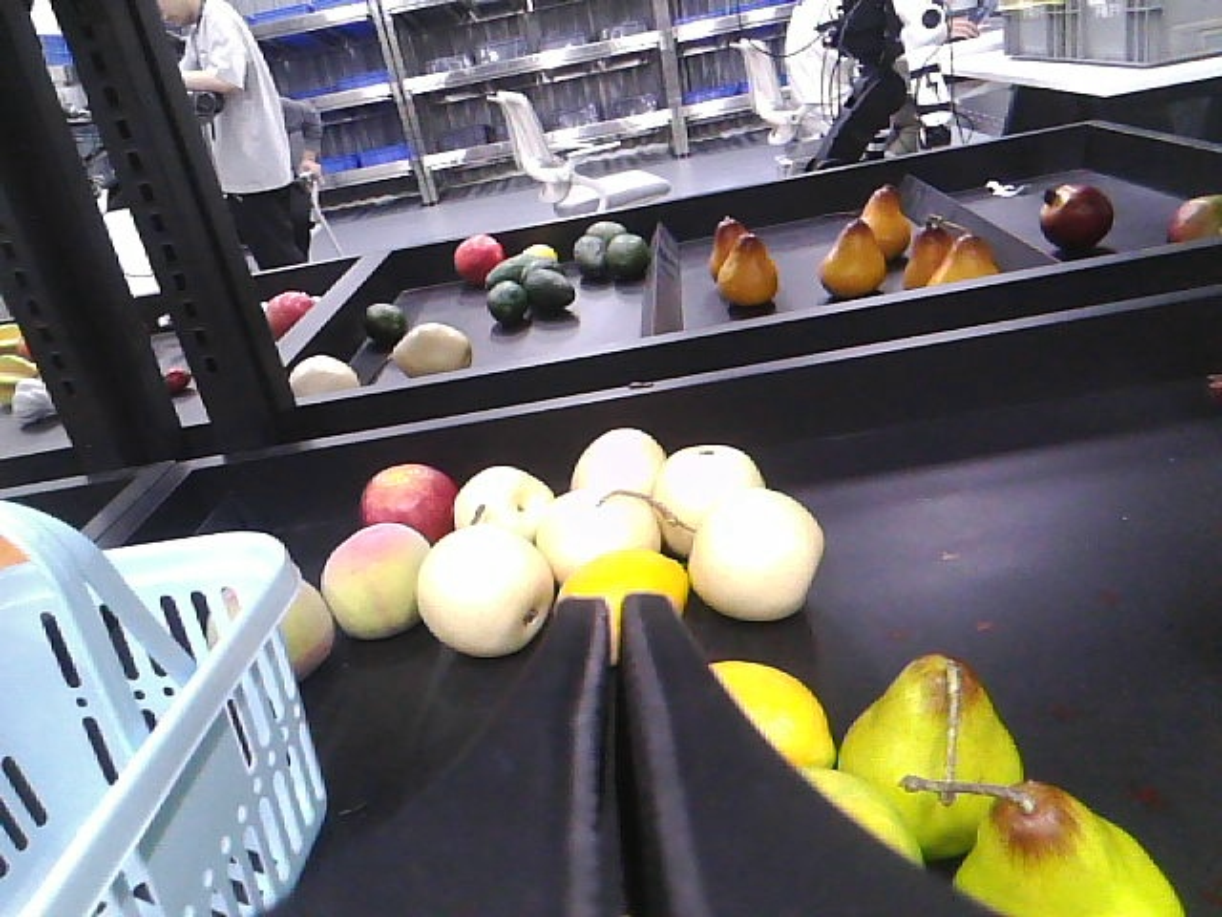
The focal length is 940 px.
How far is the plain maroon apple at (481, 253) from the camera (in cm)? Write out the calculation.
Real size ≈ 8.0 cm
Opposite edges: (460, 275), (495, 239)
Size in the image = sqrt((495 - 460)^2 + (275 - 239)^2) = 50 px
Depth = focal length * real size / size in the image = 940 * 8.0 / 50 = 150.4 cm
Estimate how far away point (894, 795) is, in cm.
38.8
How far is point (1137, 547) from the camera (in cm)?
59.1
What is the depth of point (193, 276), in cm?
79.7
